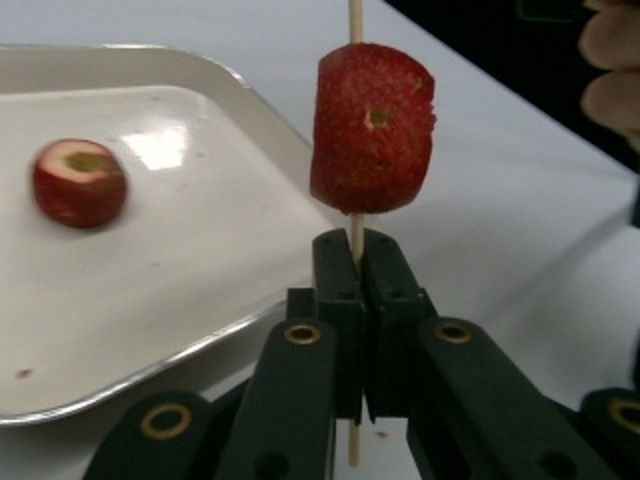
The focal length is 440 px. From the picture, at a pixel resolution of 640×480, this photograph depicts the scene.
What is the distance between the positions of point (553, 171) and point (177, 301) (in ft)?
0.977

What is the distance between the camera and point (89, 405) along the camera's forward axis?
91 millimetres

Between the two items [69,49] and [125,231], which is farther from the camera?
[69,49]

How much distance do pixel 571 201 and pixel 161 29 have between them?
0.291m

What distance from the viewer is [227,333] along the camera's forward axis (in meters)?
0.116

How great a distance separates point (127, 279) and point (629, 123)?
0.488 ft

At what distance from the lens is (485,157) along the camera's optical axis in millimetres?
301

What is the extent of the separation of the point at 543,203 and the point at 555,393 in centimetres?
15.0

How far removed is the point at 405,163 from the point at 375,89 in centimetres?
1.5

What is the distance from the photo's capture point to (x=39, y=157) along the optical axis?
0.426ft

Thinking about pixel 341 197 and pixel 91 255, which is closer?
pixel 341 197

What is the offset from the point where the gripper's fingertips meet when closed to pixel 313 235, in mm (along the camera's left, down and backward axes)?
(8, -10, -66)

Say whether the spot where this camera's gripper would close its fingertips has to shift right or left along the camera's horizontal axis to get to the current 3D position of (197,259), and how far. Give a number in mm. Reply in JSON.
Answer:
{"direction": "left", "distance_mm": 48}

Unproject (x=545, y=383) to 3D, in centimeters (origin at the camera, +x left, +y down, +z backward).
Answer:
(-8.8, 5.6, -17.2)

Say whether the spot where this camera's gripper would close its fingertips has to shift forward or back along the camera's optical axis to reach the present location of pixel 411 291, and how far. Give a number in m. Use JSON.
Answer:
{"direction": "back", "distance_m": 0.034}

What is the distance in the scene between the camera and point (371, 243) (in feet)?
0.328

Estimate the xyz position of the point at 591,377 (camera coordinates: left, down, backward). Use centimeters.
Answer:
(-11.3, 5.7, -18.4)

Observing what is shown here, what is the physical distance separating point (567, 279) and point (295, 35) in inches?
10.07

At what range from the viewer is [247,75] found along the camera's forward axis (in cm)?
26.2

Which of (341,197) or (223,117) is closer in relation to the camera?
(341,197)

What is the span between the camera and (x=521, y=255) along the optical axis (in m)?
0.231

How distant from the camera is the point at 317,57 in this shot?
32.0 centimetres

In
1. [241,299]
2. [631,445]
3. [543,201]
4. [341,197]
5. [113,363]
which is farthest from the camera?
[543,201]

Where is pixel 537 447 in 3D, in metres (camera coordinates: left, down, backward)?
(-0.024, 0.023, -0.048)

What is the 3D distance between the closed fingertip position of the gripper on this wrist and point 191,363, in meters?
0.052

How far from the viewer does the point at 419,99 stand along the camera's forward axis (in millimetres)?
82

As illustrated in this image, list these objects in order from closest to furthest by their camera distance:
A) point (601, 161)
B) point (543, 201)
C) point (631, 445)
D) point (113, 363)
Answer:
1. point (631, 445)
2. point (113, 363)
3. point (543, 201)
4. point (601, 161)
